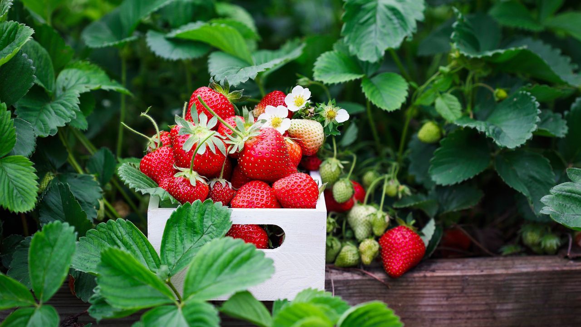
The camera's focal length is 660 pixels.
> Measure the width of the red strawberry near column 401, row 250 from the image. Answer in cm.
Probably around 4 centimeters.
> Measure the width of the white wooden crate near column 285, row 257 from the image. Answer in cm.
Probably around 14 centimeters.
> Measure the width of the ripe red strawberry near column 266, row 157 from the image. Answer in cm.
Probably around 4 centimeters.
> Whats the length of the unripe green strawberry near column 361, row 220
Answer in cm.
3 centimeters or so.
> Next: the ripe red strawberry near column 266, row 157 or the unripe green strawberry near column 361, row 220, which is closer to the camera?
It looks like the ripe red strawberry is nearer.
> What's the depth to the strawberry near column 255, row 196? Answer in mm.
About 509 millimeters.
